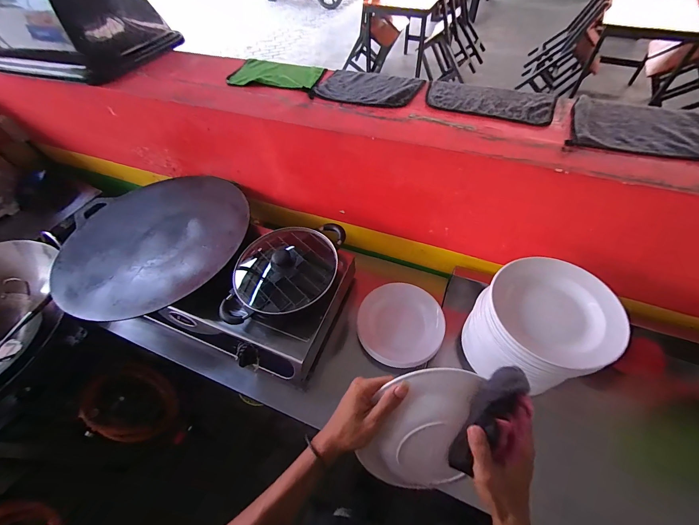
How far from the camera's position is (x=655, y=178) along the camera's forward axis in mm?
529

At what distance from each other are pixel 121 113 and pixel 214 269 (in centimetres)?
74.2

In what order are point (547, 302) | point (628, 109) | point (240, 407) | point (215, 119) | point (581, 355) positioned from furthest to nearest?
point (240, 407)
point (215, 119)
point (628, 109)
point (547, 302)
point (581, 355)

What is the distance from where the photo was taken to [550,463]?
108.3 centimetres

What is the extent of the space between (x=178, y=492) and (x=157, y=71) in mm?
1609

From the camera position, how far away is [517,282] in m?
0.605

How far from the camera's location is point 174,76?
0.955 meters

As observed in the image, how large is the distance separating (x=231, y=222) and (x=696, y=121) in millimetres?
1093

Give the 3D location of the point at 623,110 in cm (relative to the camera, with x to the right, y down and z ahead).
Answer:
(58.8, -32.7, 65.0)

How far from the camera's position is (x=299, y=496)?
0.387 meters

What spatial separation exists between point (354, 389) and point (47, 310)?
3.620 feet

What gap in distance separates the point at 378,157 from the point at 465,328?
18.84 inches

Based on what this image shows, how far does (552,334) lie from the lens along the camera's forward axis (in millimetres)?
559

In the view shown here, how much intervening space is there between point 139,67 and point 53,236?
63.7cm

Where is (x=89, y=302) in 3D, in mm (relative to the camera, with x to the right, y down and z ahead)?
(-646, 100, 743)

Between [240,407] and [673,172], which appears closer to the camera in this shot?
[673,172]

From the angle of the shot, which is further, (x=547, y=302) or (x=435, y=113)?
(x=435, y=113)

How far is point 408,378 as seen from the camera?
15.05 inches

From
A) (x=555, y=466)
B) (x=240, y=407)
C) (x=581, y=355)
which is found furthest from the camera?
(x=240, y=407)

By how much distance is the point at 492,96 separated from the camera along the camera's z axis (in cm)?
72.5

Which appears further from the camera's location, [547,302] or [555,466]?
[555,466]

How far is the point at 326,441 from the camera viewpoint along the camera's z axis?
382 mm

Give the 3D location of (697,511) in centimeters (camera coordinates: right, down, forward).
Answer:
(93.1, 66.7, 80.8)
